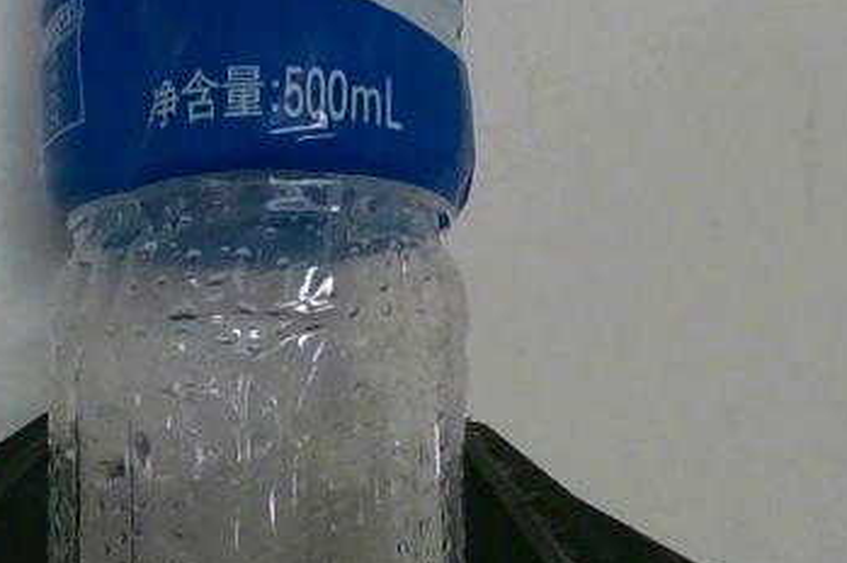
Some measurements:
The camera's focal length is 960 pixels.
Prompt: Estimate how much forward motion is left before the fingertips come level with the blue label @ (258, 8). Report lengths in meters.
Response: 0.016 meters.

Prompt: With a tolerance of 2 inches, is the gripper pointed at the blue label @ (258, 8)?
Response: No.

